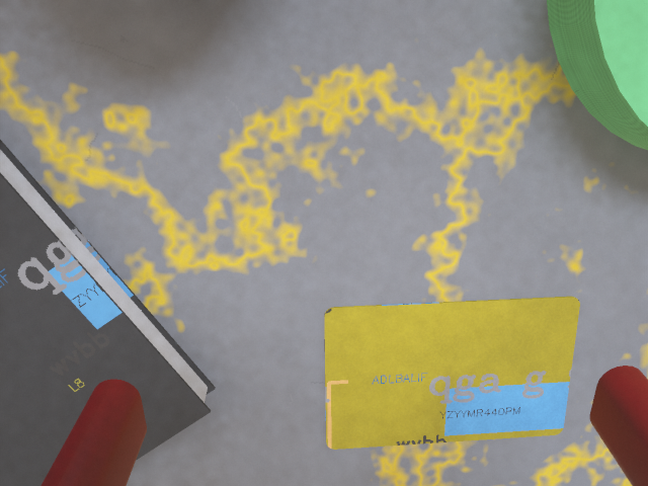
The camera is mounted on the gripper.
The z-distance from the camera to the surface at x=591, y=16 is 135 mm.
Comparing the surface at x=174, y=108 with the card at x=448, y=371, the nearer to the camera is the surface at x=174, y=108.
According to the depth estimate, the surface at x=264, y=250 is 169 mm from the camera.
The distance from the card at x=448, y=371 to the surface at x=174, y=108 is 122 mm.
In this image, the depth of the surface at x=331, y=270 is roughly 173 mm.
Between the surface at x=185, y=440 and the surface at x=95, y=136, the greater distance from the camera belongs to the surface at x=185, y=440.
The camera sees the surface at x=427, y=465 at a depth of 198 mm.
